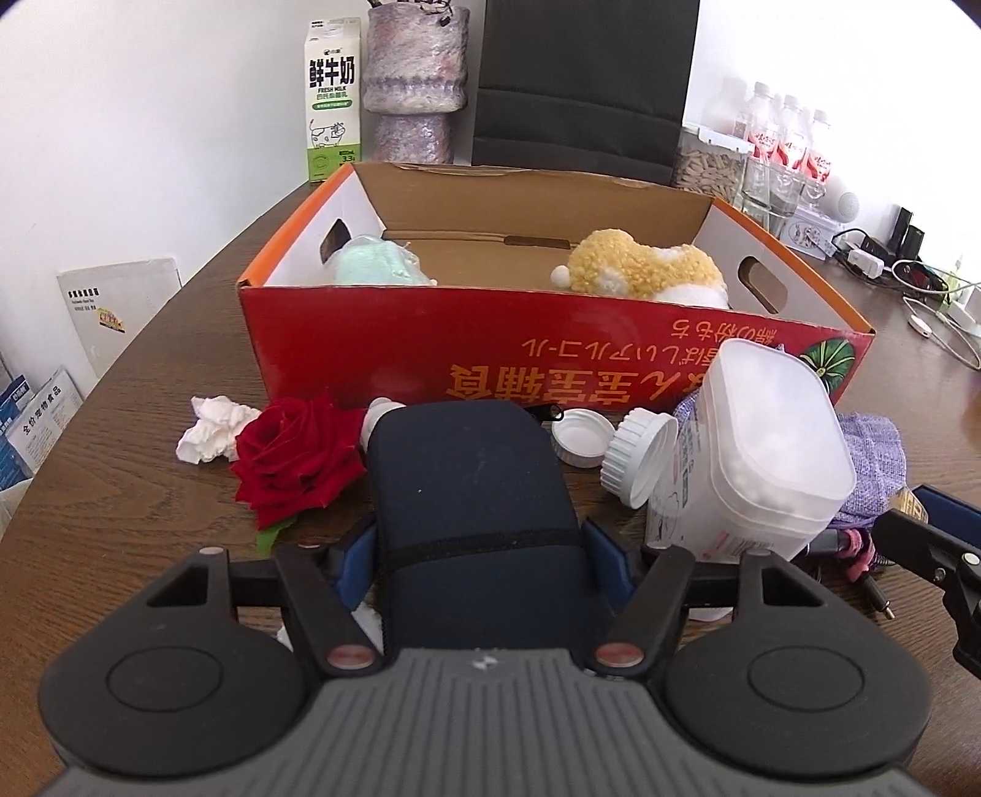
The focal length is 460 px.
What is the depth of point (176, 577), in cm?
7.4
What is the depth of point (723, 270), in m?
0.34
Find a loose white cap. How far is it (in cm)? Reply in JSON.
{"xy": [580, 436], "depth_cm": 20.2}
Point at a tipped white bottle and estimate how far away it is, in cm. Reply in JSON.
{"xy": [761, 450], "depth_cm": 10.2}
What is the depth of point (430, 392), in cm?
19.5
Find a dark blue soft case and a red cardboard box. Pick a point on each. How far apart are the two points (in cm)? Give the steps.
Dark blue soft case: at (473, 479), depth ≈ 14.3 cm
Red cardboard box: at (430, 344), depth ≈ 17.8 cm
Difference in the image plane ≈ 5.1 cm
Depth difference = 17.8 − 14.3 = 3.5 cm
Straight-line distance = √(difference in the image plane² + depth difference²) = √(5.1² + 3.5²) = 6.2 cm
